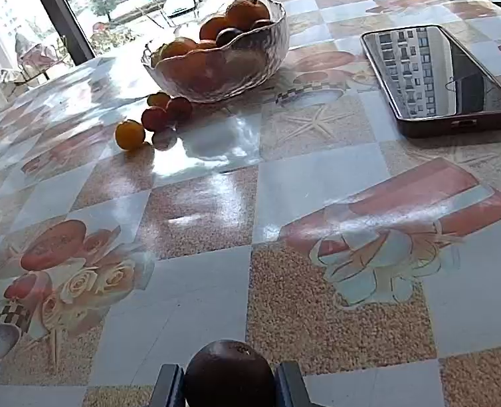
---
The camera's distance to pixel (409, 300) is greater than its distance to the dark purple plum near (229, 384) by 2.9cm.
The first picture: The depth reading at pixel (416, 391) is 10.8cm.
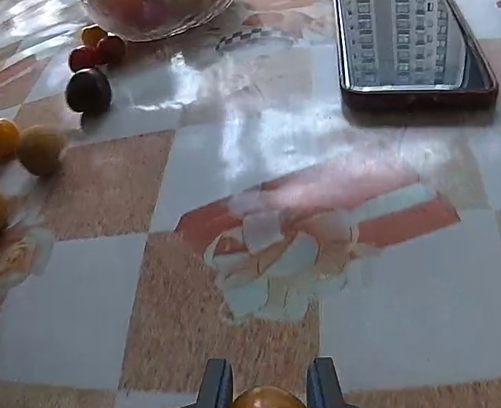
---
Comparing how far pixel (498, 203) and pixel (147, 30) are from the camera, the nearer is pixel (498, 203).
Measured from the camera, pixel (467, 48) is 20.4cm away.
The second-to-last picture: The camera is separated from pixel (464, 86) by 21.8cm.
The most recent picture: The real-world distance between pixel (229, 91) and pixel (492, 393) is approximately 18.4cm.
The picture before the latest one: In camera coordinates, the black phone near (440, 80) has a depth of 23.1cm.
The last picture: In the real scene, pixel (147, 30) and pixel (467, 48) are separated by 19.4cm, point to point.
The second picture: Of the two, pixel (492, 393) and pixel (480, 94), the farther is pixel (480, 94).
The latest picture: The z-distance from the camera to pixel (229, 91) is 23.0cm.
